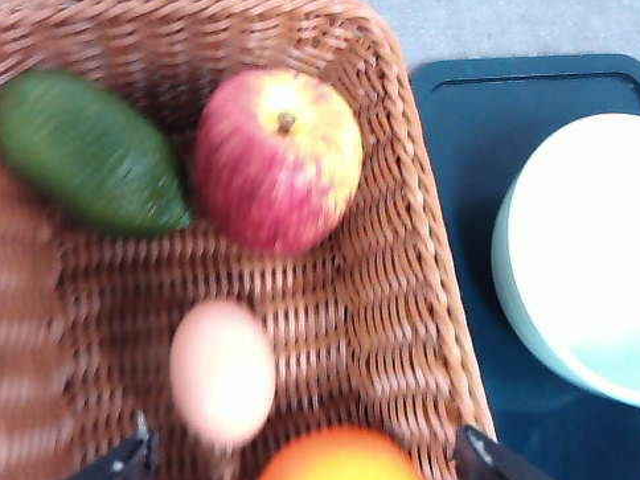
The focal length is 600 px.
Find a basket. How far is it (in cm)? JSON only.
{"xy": [54, 316], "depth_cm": 26.0}
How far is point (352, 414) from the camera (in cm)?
28.7
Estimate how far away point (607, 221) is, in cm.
33.9
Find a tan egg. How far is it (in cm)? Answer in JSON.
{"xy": [222, 355], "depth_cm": 23.9}
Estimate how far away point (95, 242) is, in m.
0.276
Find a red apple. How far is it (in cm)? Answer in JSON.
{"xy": [278, 150], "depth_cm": 22.6}
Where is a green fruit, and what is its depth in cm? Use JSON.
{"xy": [76, 140], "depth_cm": 22.8}
